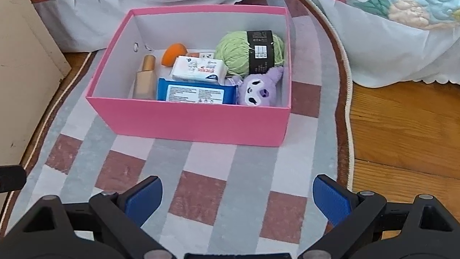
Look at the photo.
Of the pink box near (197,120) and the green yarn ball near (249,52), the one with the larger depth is the green yarn ball.
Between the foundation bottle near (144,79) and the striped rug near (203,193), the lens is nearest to the striped rug.
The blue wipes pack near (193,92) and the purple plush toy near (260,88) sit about 10.3 cm from each other.
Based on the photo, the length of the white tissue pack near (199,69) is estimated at 8.9 cm.
